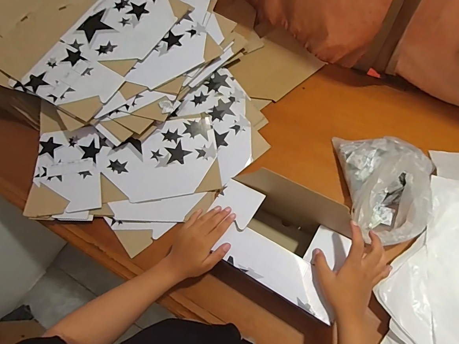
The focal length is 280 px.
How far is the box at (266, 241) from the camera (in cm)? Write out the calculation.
Endpoints: (230, 179), (328, 324)
Actual size ≈ 35.0 cm
Size in the image = √((328 - 230)² + (324 - 179)²) = 175 px
Depth = focal length × actual size / size in the image = 280 × 35.0 / 175 = 56.0 cm
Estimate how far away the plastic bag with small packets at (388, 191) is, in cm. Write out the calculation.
Endpoints: (384, 136), (384, 246)
Actual size ≈ 22.6 cm
Size in the image = 246 - 136 = 110 px
Depth = focal length × actual size / size in the image = 280 × 22.6 / 110 = 57.5 cm
